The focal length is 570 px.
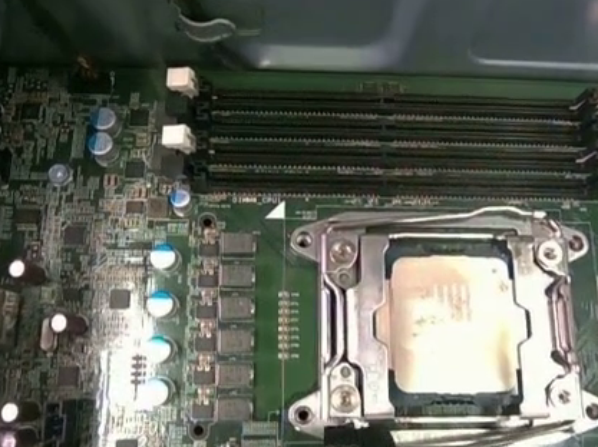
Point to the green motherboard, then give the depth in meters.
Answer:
(111, 171), 0.197 meters

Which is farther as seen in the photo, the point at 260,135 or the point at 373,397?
the point at 260,135

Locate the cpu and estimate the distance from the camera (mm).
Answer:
[453,321], 179 mm

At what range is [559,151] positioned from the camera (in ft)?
0.656

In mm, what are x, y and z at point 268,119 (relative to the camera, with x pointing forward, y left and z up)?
(200, 10, 36)

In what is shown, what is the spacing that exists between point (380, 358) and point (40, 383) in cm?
10.6

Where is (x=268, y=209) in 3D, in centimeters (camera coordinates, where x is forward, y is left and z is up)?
(19.5, 1.0, 0.5)

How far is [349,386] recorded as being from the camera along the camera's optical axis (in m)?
0.176

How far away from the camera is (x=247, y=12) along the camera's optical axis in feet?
0.604

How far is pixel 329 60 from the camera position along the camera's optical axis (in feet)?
0.678

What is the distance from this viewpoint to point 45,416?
165mm

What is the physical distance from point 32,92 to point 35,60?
12 millimetres

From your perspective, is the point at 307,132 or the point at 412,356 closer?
the point at 412,356

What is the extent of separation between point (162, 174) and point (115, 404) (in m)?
0.073

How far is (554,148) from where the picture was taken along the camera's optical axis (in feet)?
0.658

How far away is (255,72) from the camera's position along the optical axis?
208mm

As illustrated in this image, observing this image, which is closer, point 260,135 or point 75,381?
point 75,381

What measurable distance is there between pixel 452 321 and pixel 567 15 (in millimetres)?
104

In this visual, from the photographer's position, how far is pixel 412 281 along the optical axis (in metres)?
0.182
